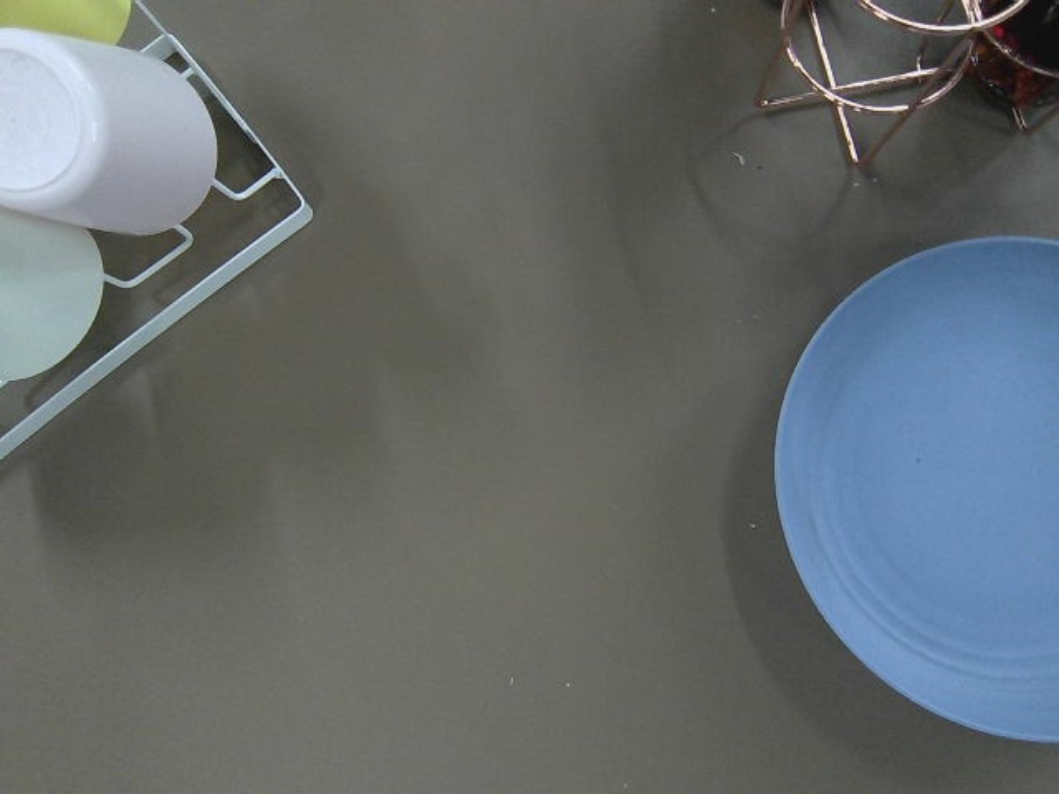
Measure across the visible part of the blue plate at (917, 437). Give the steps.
Physical size ≈ 20.5 cm
Opposite edges: (917, 255), (917, 702)
Size in pixels = 702 - 255 = 447 px
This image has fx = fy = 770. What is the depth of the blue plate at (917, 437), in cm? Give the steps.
Distance = focal length * physical size / size in pixels = 770 * 20.5 / 447 = 35.3 cm
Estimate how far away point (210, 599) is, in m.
0.380
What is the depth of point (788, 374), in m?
0.385
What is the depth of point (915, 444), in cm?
37.2
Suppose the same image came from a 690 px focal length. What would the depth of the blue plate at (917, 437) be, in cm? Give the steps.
Distance = focal length * physical size / size in pixels = 690 * 20.5 / 447 = 31.6 cm
